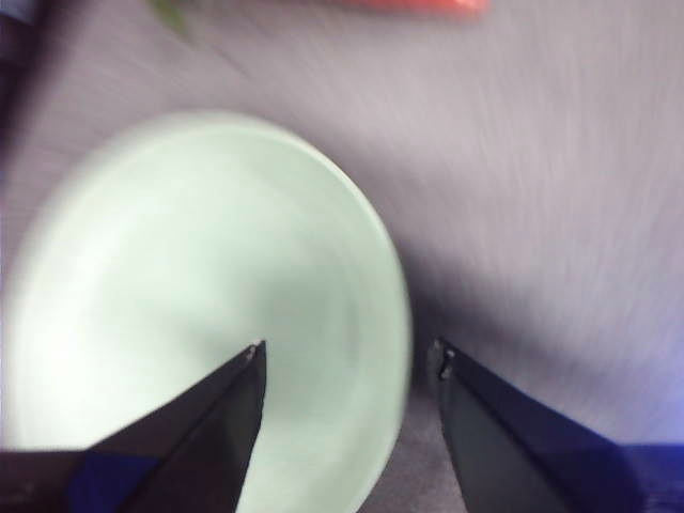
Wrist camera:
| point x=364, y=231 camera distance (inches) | 8 |
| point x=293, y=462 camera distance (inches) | 8 |
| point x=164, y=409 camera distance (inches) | 4 |
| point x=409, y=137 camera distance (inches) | 8 |
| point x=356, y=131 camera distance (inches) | 9 |
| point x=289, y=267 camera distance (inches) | 8 |
